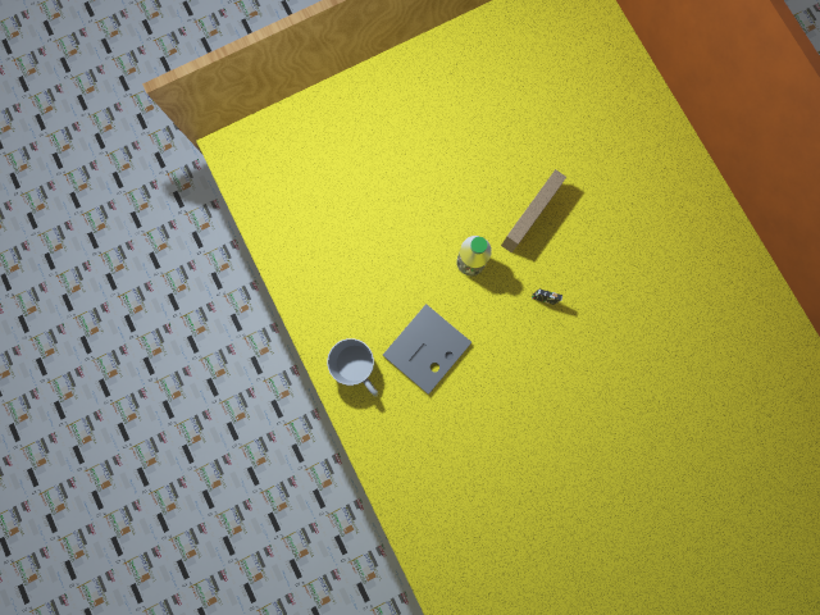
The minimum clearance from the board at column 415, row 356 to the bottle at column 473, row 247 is 97 millimeters.
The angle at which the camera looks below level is 82 deg.
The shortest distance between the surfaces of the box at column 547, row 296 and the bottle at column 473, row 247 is 115 millimeters.
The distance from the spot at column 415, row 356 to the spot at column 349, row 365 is 137 millimeters.
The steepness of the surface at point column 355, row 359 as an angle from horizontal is 0 deg.
